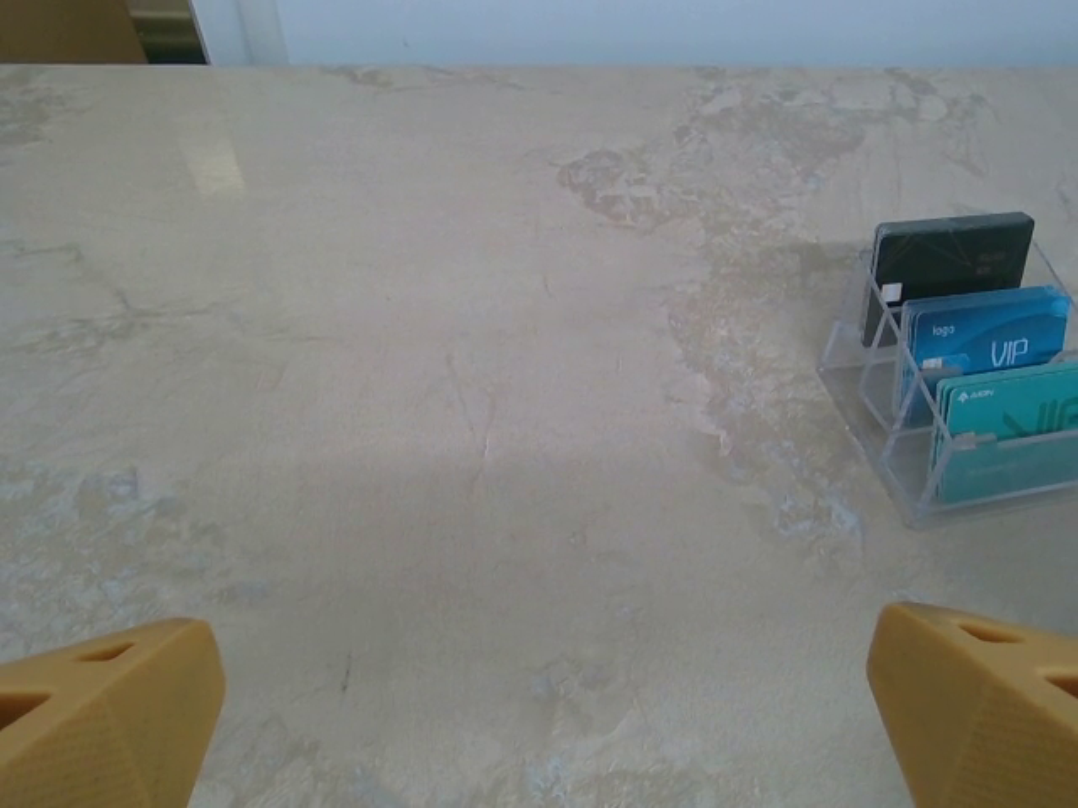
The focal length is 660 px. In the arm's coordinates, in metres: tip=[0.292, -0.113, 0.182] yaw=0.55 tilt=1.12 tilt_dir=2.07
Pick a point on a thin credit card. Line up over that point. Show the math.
Thin credit card: at (1004, 408)
Spot straight below the gripper: (486, 794)
Error right in the image ≈ 0.224 m
Error up in the image ≈ 0.149 m
Image right, in the arm's axes = (cos(yaw), sin(yaw)) = (cos(0.55), sin(0.55)) = (0.853, 0.523)
Image up, in the arm's axes = (-sin(yaw), cos(yaw)) = (-0.523, 0.853)
Move = error right · image right + error up · image up = 0.224 · (0.853, 0.523) + 0.149 · (-0.523, 0.853) = (0.113, 0.244) m
Target = tip + move = (0.292, -0.113) + (0.113, 0.244) = (0.405, 0.131) m
Length of the move = √(0.113² + 0.244²) = 0.269 m
Already lined up (within 0.02 m)? 0.269 ≥ 0.02, so no
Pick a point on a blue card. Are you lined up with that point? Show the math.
Blue card: at (960, 335)
Spot straight below the gripper: (486, 794)
Error right in the image ≈ 0.208 m
Error up in the image ≈ 0.180 m
Image right, in the arm's axes = (cos(yaw), sin(yaw)) = (cos(0.55), sin(0.55)) = (0.853, 0.523)
Image up, in the arm's axes = (-sin(yaw), cos(yaw)) = (-0.523, 0.853)
Move = error right · image right + error up · image up = 0.208 · (0.853, 0.523) + 0.180 · (-0.523, 0.853) = (0.083, 0.262) m
Target = tip + move = (0.292, -0.113) + (0.083, 0.262) = (0.375, 0.149) m
Length of the move = √(0.083² + 0.262²) = 0.275 m
Lined up (within 0.02 m)? 0.275 ≥ 0.02, so no
